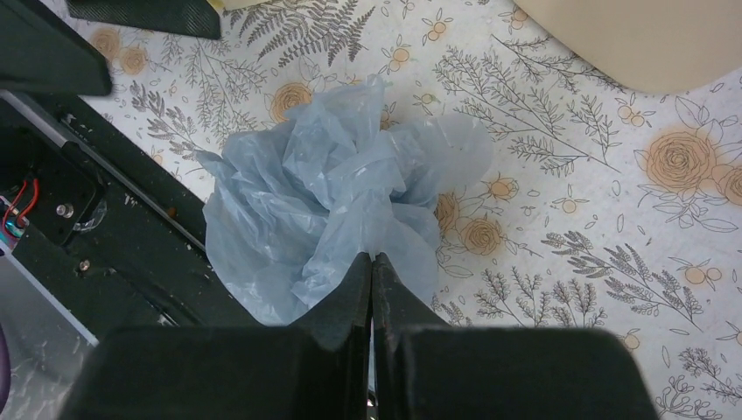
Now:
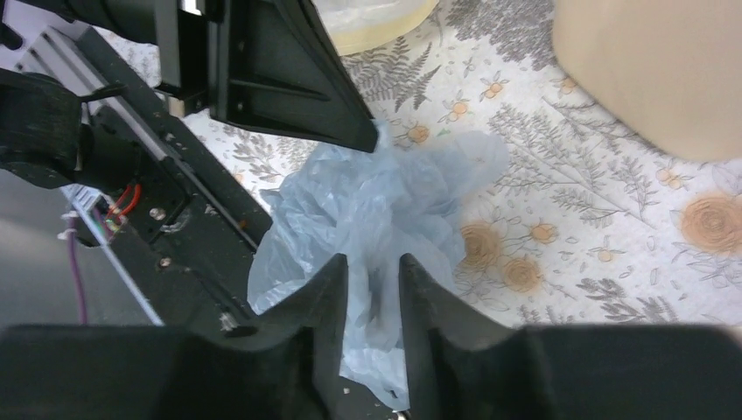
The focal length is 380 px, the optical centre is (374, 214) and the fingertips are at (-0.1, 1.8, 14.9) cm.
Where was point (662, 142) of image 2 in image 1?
[621, 77]
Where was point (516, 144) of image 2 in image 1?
[467, 91]
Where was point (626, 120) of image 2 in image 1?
[583, 55]
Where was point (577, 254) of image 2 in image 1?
[540, 207]
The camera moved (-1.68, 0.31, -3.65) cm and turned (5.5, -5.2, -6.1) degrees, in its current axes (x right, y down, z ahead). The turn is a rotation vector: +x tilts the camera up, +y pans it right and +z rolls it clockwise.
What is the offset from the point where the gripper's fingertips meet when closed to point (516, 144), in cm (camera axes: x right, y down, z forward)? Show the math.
Match in image 1: (467, 91)
Lens distortion: small
With the camera's turn undone = (467, 91) rotated by (-5.5, 5.2, 6.1) degrees = (512, 140)
Parallax in x = 512 − 516 = -4 px, too small to triangulate
Depth by eye ≈ 32.5 cm
Right of the camera = (x − centre x) × depth / focal length = (516 − 374) × 32.5 / 380 = 12.1 cm
Down from the camera = (y − centre y) × depth / focal length = (144 − 214) × 32.5 / 380 = -6.0 cm
From the fingertips = (right, down, depth) − fingertips = (12.1, -6.0, 32.5) − (-0.1, 1.8, 14.9) = (12.2, -7.8, 17.6) cm
Between the fingers? no
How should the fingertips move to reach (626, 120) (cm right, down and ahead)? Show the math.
Match in image 1: (583, 55)
Lens distortion: small, but the point shifts too little to triangulate reliably
Depth by eye ≈ 29.7 cm
Right of the camera ≈ 20.0 cm
Down from the camera ≈ -7.5 cm
From the fingertips = (right, down, depth) − fingertips = (20.0, -7.5, 29.7) − (-0.1, 1.8, 14.9) = (20.1, -9.3, 14.8) cm
Between the fingers? no
